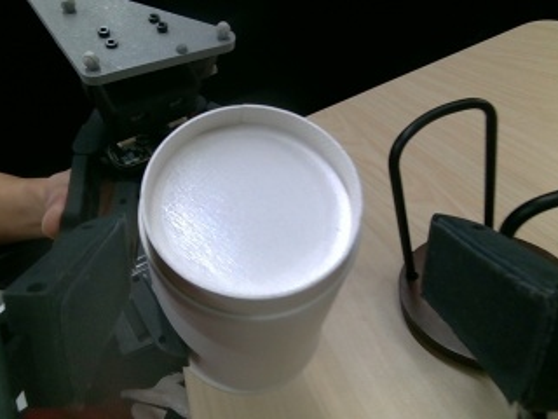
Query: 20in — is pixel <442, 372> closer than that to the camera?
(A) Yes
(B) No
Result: A
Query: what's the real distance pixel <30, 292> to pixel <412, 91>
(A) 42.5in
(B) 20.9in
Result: B
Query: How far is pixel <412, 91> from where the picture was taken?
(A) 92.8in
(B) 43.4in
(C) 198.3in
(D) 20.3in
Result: D
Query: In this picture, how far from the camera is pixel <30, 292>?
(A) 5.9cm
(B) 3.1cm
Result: A
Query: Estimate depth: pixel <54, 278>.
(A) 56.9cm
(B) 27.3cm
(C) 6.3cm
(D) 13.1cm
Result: C
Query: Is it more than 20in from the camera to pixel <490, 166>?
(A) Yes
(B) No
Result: B
